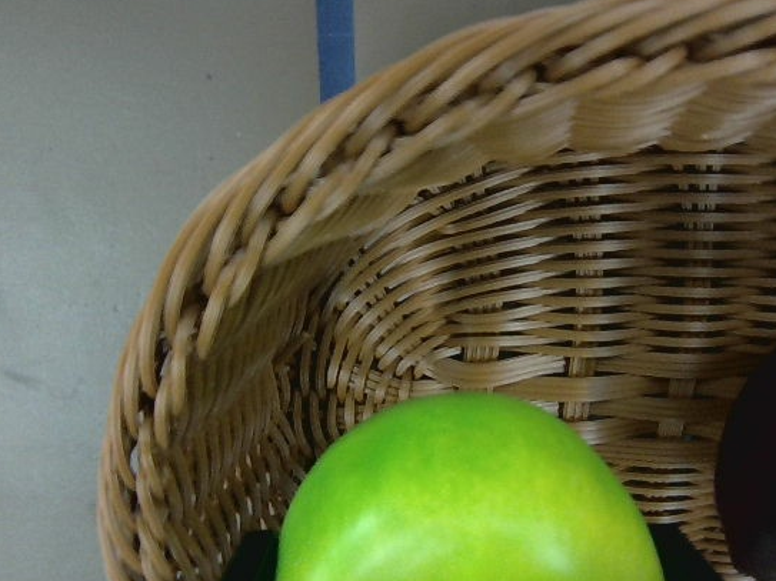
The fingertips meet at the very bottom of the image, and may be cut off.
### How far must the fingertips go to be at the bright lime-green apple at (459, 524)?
5.0 cm

